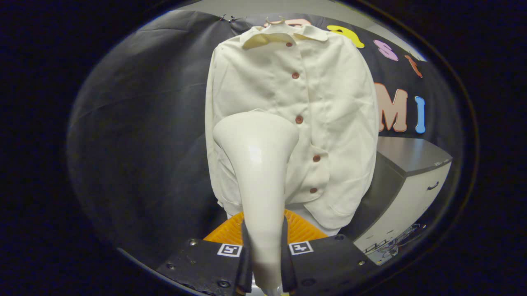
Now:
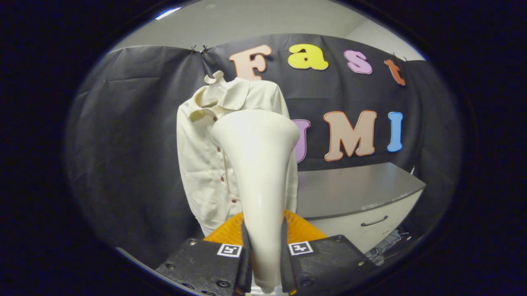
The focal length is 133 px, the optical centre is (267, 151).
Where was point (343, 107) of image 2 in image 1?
[382, 81]
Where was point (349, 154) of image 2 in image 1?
[388, 128]
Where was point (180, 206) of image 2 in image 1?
[195, 186]
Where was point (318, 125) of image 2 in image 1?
hidden
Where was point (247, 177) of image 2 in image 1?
moved
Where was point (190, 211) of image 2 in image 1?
[211, 193]
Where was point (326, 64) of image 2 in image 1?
[362, 44]
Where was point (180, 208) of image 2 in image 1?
[194, 190]
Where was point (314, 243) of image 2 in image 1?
on the gripper
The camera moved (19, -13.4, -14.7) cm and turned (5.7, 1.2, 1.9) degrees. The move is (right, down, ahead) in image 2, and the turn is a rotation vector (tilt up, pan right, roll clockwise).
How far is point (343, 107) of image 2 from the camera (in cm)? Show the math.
Match in image 1: (382, 81)
Lens distortion: too large to triangulate
Estimated depth: about 58.6 cm
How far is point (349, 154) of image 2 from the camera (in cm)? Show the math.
Match in image 1: (388, 128)
Lens distortion: too large to triangulate
Estimated depth: about 65.0 cm
